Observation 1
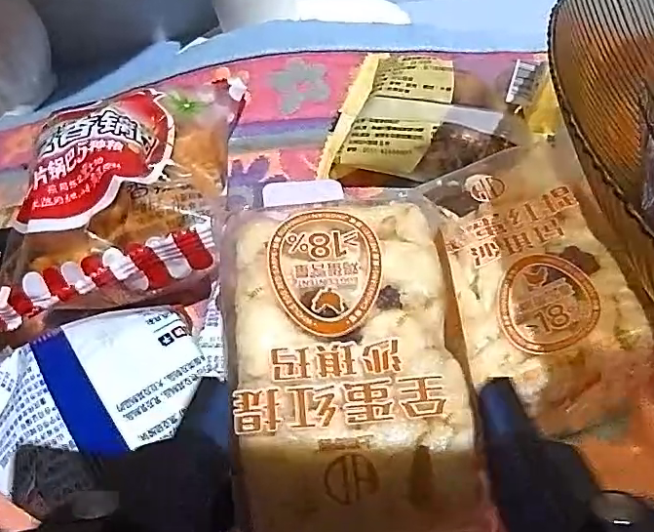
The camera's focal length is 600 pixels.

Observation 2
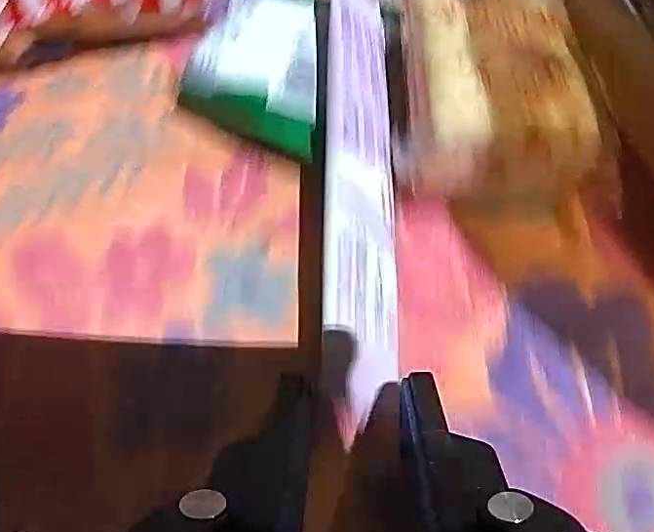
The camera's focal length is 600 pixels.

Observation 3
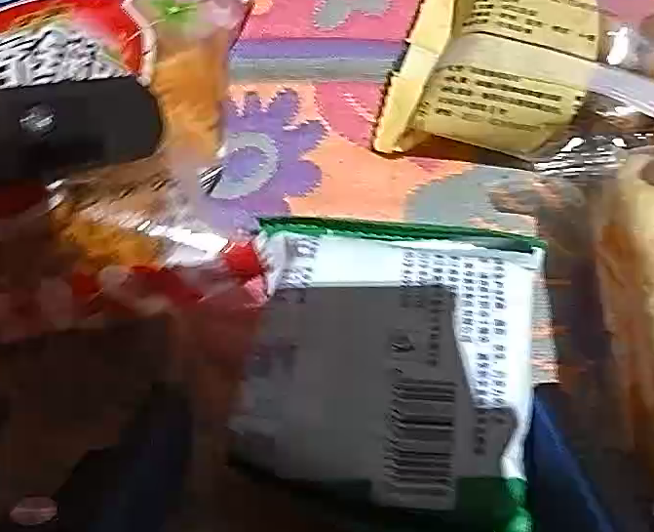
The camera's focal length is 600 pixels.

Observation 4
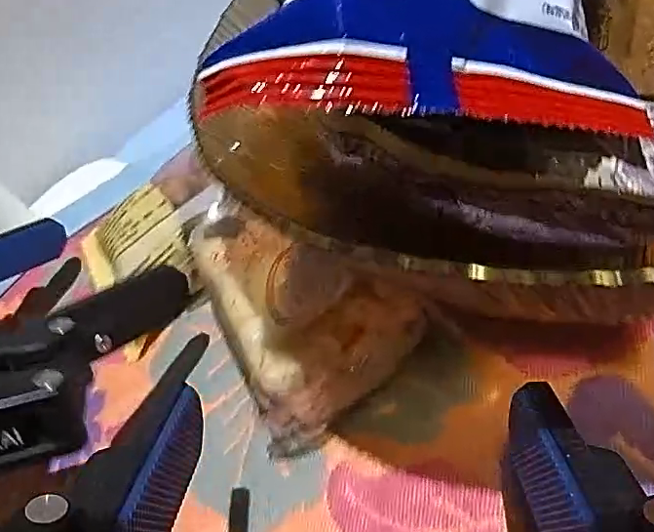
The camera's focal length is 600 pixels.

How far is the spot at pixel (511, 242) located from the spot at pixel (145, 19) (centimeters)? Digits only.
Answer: 31.9
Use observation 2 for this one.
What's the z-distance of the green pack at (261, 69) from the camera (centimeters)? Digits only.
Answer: 17.2
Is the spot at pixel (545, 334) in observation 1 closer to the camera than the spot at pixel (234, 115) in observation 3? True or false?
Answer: true
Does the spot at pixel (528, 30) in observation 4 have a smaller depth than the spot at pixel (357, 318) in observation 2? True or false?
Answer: true
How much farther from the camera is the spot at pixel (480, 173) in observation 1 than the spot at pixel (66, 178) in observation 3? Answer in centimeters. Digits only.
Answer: 6.1
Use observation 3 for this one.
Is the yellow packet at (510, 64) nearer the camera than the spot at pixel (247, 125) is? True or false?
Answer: true
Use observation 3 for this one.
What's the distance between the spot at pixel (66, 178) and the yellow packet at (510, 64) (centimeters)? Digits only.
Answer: 10.3
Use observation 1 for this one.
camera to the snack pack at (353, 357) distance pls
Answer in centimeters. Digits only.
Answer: 11.5
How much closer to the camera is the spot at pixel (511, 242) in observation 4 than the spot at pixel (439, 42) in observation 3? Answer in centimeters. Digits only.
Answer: 2.9
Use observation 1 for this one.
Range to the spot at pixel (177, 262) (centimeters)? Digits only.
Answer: 18.5
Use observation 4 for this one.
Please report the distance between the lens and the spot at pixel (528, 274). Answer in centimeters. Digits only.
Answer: 7.6
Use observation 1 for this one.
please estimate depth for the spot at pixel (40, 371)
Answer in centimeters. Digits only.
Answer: 14.1
